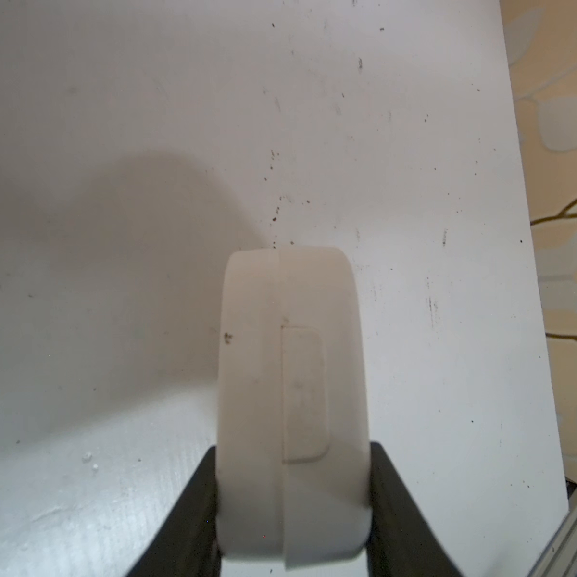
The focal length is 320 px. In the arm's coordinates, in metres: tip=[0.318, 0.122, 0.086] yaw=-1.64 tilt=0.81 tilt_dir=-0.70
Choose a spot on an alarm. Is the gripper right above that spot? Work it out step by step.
Alarm: pixel (294, 400)
Where the gripper would land: (287, 468)
Error right in the image ≈ -0.008 m (measured parallel to the ground, though from here the point appears right of the landing spot)
Error up in the image ≈ 0.020 m
Image right, in the arm's axes = (cos(yaw), sin(yaw)) = (cos(-1.64), sin(-1.64)) = (-0.069, -0.998)
Image up, in the arm's axes = (-sin(yaw), cos(yaw)) = (0.998, -0.069)
Move = error right · image right + error up · image up = -0.008 · (-0.069, -0.998) + 0.020 · (0.998, -0.069) = (0.021, 0.007) m
Goal = tip + move = (0.318, 0.122) + (0.021, 0.007) = (0.339, 0.129) m
Distance to move = √(0.021² + 0.007²) = 0.022 m
Lined up (within 0.02 m)? 0.022 ≥ 0.02, so no
